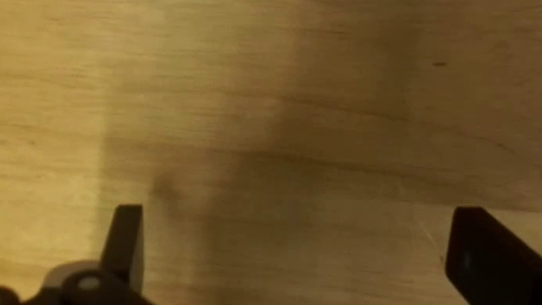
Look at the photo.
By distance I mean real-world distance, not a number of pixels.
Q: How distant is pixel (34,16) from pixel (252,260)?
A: 11.1 cm.
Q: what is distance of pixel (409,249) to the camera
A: 20.1 cm.
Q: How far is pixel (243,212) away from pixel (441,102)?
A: 7.3 cm.
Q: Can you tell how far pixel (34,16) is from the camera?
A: 18.2 cm.
